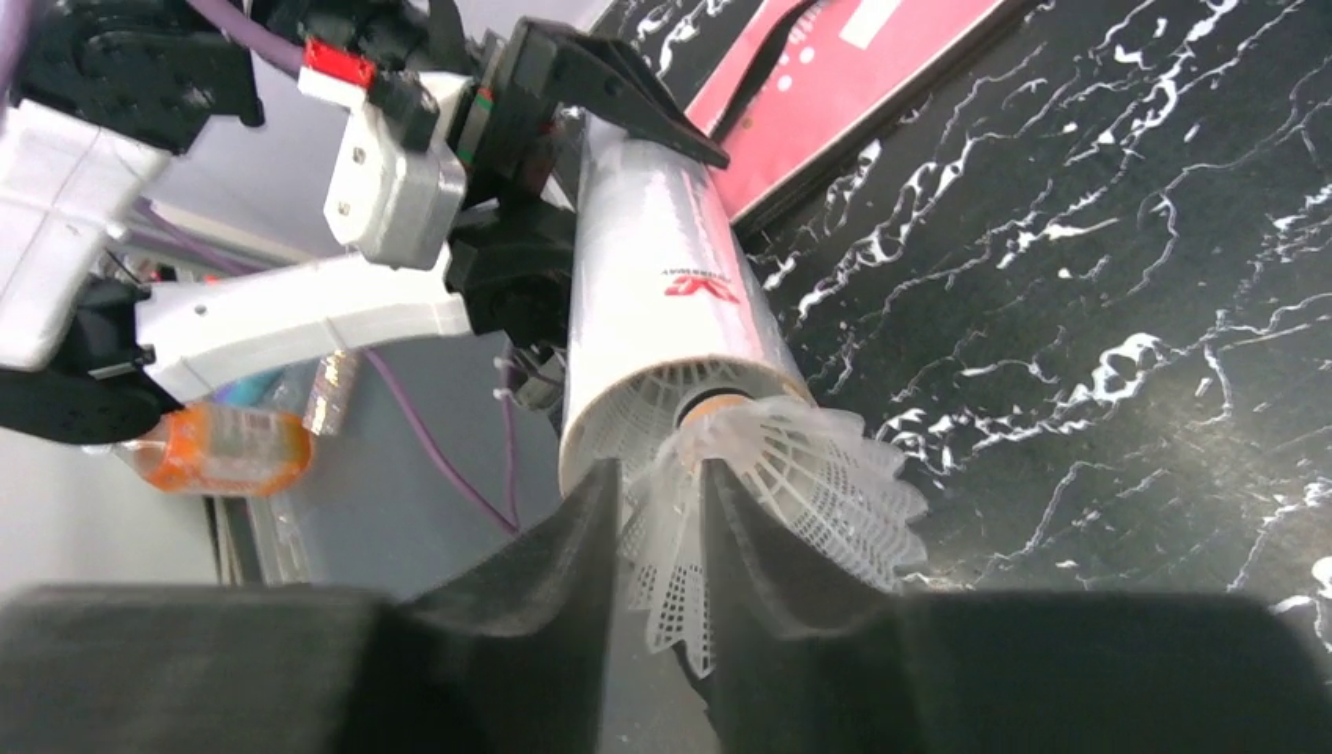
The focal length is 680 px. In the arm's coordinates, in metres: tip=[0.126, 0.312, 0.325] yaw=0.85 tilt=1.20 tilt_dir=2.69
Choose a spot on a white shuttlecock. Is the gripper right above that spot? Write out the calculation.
White shuttlecock: pixel (816, 472)
Spot straight below the gripper: (959, 526)
Gap right in the picture ≈ 0.021 m, after correcting for the viewing angle (in raw pixels, the point is left of the landing spot)
Gap up in the picture ≈ 0.004 m
Picture right, in the arm's axes = (cos(yaw), sin(yaw)) = (cos(0.85), sin(0.85)) = (0.660, 0.751)
Picture up, in the arm's axes = (-sin(yaw), cos(yaw)) = (-0.751, 0.660)
Move = gap right × picture right + gap up × picture up = 0.021 × (0.660, 0.751) + 0.004 × (-0.751, 0.660) = (0.011, 0.018) m
New position = tip + move = (0.126, 0.312) + (0.011, 0.018) = (0.137, 0.330) m
Distance to move = √(0.011² + 0.018²) = 0.021 m
Lined up (within 0.02 m)? 0.021 ≥ 0.02, so no
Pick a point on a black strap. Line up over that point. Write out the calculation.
Black strap: pixel (761, 69)
Spot straight below the gripper: (959, 526)
Gap right in the picture ≈ -0.100 m
Gap up in the picture ≈ 0.338 m
Picture right, in the arm's axes = (cos(yaw), sin(yaw)) = (cos(0.85), sin(0.85)) = (0.660, 0.751)
Picture up, in the arm's axes = (-sin(yaw), cos(yaw)) = (-0.751, 0.660)
Move = gap right × picture right + gap up × picture up = -0.100 × (0.660, 0.751) + 0.338 × (-0.751, 0.660) = (-0.320, 0.148) m
New position = tip + move = (0.126, 0.312) + (-0.320, 0.148) = (-0.194, 0.460) m
Distance to move = √((-0.320)² + 0.148²) = 0.353 m
Lined up before the move (within 0.02 m)? 0.353 ≥ 0.02, so no
